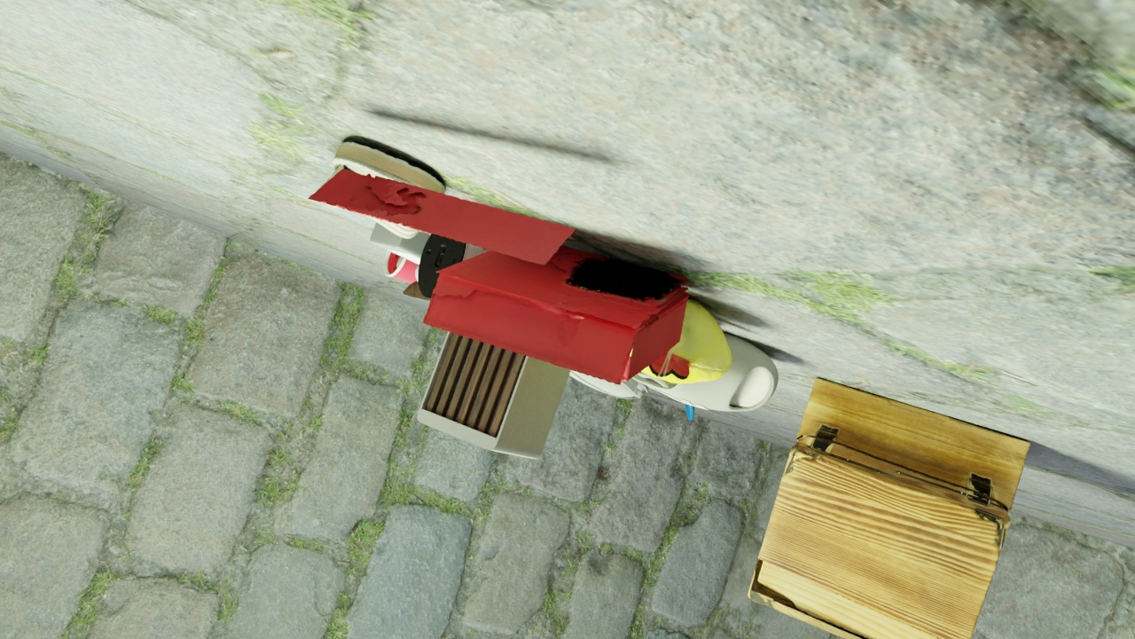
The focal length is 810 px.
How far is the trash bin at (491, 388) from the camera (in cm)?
98.9
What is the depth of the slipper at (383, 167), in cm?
80.7
